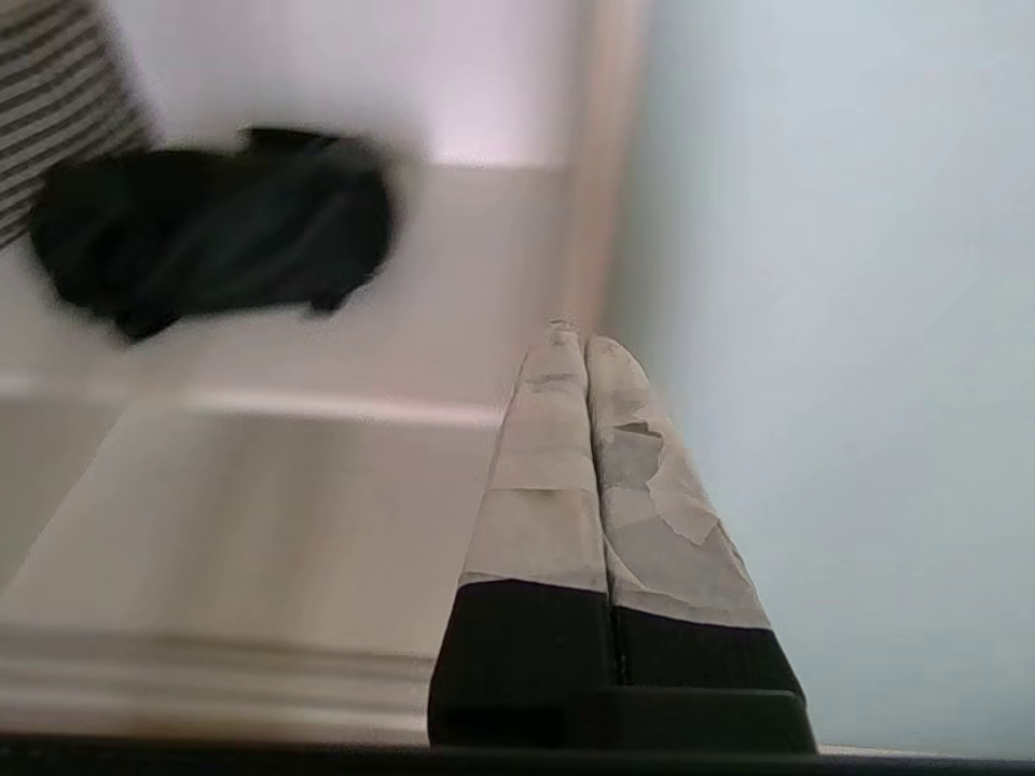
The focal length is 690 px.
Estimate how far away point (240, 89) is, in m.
0.875
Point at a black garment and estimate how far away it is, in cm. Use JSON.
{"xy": [178, 233], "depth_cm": 63.5}
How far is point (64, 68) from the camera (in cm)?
75.9
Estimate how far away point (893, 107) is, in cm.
51.3
